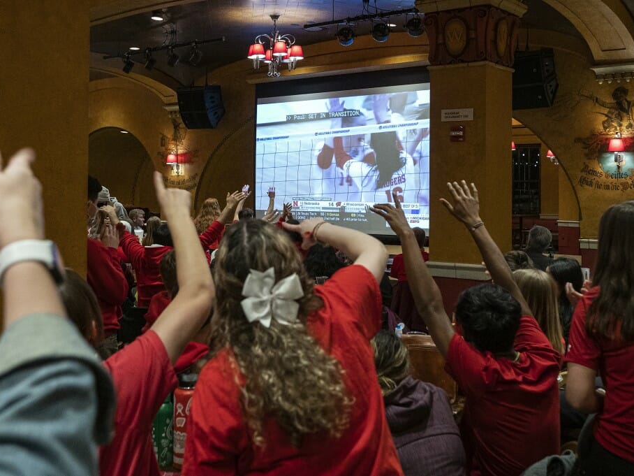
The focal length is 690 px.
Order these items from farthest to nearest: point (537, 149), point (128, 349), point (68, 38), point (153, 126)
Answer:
point (537, 149)
point (153, 126)
point (68, 38)
point (128, 349)

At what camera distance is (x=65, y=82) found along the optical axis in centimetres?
300

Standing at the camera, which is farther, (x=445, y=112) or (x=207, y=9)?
(x=207, y=9)

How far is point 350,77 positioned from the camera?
1028 cm

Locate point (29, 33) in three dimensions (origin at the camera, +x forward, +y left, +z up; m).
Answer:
(2.85, 1.18, 0.84)

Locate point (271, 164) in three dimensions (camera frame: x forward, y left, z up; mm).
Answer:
(11004, 716, 1165)

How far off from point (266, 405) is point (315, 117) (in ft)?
31.0

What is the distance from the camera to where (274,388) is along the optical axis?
1.20 metres

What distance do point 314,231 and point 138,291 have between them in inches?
120

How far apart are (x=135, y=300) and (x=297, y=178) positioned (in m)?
4.86

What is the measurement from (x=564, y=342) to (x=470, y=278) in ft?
11.1

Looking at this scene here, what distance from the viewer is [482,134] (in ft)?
21.3

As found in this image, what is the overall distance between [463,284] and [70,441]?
20.7 ft

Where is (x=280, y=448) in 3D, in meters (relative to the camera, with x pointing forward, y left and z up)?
(1.24, 0.07, -0.38)

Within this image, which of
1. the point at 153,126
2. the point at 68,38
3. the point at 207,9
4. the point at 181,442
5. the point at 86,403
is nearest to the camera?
the point at 86,403

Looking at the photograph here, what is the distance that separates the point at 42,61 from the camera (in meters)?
2.90

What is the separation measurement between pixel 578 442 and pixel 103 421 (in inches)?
69.5

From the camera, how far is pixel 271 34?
35.6 ft

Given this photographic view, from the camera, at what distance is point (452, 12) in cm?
669

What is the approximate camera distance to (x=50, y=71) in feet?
9.63

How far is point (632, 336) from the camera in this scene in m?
1.82

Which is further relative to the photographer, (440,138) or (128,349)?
(440,138)

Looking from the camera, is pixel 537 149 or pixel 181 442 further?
pixel 537 149
